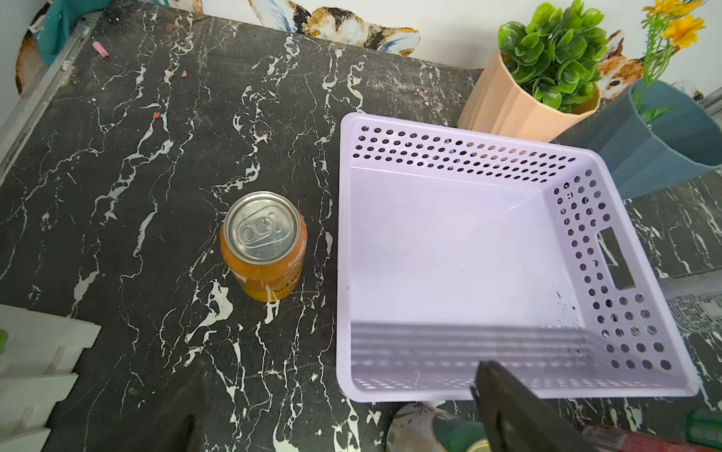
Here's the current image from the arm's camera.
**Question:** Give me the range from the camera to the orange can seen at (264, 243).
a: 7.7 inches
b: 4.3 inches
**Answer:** a

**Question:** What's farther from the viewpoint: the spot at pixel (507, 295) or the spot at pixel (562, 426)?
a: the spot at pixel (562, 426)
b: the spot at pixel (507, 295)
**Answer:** b

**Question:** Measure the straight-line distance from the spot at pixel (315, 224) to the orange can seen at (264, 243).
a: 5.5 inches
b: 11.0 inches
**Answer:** a

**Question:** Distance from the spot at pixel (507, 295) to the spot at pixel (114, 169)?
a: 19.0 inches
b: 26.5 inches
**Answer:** a

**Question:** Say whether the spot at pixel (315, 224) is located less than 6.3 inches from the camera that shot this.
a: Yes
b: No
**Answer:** b

